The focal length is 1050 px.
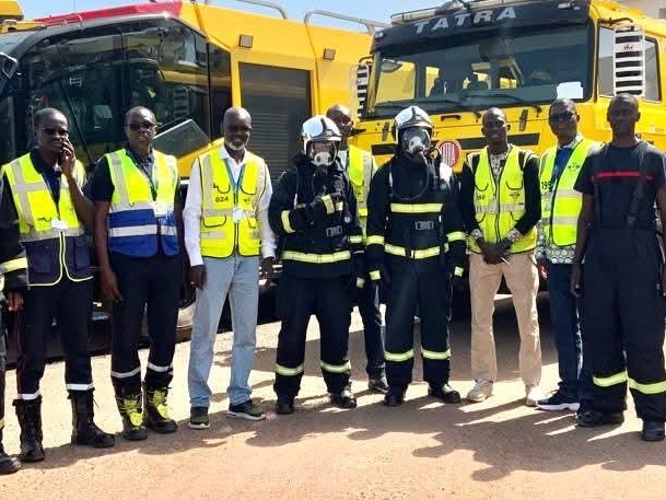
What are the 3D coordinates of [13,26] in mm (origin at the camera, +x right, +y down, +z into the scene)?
(-2846, -1990, 9372)

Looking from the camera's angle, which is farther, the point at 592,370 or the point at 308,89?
the point at 308,89

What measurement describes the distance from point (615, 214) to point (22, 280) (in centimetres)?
326

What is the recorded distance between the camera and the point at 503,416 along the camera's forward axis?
642 cm

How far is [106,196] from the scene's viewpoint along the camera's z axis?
584 cm

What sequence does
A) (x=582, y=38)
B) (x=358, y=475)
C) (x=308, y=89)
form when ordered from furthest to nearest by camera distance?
(x=308, y=89), (x=582, y=38), (x=358, y=475)

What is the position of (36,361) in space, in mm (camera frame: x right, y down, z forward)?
(-1583, 596, 5626)

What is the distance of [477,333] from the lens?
6.94 m

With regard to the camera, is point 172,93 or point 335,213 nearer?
point 335,213

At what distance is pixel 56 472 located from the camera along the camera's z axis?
5455 mm

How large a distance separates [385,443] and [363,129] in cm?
388

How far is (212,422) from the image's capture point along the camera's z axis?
645cm

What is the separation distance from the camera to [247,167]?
6391mm

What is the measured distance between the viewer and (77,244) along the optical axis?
576cm

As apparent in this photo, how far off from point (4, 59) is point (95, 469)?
4.17 m

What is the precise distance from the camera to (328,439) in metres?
5.93

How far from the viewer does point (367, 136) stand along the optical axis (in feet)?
29.5

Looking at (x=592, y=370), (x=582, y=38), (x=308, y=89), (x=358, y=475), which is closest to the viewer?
(x=358, y=475)

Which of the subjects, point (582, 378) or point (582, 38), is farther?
point (582, 38)

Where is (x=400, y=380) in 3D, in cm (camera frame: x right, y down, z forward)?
(44, 84, 672)

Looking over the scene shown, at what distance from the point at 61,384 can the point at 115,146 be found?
220 cm

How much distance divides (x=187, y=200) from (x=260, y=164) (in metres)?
0.50

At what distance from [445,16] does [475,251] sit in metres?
2.84
